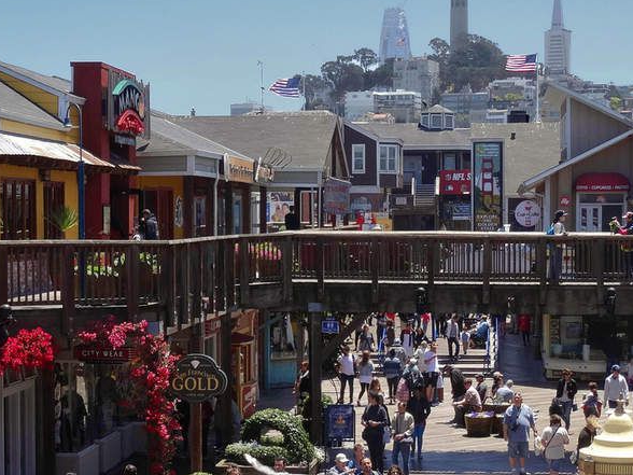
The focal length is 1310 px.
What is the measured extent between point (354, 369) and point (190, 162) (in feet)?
25.7

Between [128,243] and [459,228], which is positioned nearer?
[128,243]

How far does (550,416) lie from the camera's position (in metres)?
25.2

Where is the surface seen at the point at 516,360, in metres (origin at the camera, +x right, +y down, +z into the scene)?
(6.58, 4.05, 43.10)

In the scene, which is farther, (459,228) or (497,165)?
(459,228)

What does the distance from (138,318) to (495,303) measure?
9555mm

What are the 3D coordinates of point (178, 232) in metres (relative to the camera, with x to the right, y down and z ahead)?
(-3.49, -0.13, 33.25)

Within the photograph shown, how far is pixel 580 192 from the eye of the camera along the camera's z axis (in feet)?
134

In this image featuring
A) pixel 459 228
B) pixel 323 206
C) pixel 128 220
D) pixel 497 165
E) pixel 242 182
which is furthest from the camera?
pixel 459 228

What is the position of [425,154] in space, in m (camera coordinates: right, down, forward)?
(6.17, -4.68, 74.22)

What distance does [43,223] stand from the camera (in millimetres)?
25001

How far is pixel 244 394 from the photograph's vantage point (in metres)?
30.6

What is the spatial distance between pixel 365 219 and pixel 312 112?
14.8ft

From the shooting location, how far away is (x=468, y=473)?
2504cm

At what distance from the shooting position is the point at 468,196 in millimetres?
66616

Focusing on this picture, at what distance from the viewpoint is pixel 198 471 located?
21299 millimetres

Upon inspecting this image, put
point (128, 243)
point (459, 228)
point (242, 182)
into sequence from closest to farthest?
point (128, 243), point (242, 182), point (459, 228)

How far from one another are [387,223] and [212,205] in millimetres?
23378

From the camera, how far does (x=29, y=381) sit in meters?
23.1

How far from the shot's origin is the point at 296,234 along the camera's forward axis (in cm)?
2718

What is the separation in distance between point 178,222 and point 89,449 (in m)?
9.84

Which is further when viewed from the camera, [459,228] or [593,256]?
[459,228]

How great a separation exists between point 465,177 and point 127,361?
4533 centimetres
